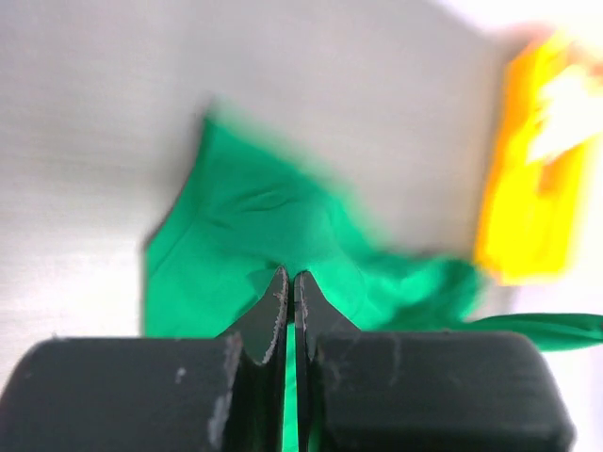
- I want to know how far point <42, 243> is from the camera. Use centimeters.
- 26.5 cm
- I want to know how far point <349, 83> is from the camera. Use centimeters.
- 41.1 cm
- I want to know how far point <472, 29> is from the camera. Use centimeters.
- 53.0 cm
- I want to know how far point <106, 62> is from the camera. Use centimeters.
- 27.2 cm
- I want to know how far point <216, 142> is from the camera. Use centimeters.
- 33.0 cm
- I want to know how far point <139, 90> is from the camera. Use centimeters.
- 28.8 cm
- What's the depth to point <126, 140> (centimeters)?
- 28.8 cm
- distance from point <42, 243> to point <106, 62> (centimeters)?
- 14.1 cm
